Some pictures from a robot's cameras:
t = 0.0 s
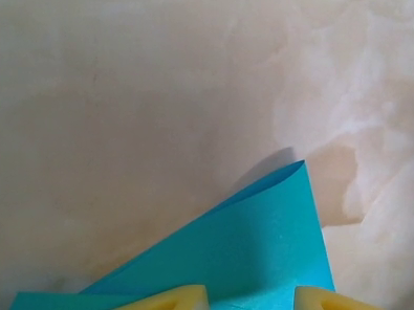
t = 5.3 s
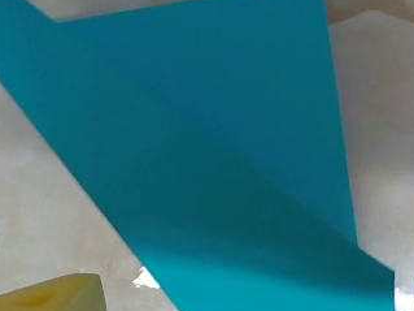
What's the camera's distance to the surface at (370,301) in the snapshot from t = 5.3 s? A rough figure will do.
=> 5 inches.
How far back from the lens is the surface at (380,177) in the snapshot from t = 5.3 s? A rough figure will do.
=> 5 inches.
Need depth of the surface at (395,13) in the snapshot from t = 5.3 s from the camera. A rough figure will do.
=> 5 inches.
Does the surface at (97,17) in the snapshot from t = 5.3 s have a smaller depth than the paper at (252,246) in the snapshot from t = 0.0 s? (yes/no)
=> No.
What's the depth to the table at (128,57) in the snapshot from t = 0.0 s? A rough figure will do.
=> 3 inches.
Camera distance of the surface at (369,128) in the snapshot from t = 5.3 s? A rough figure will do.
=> 5 inches.
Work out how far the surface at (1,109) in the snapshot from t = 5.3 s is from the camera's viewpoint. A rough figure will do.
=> 6 inches.
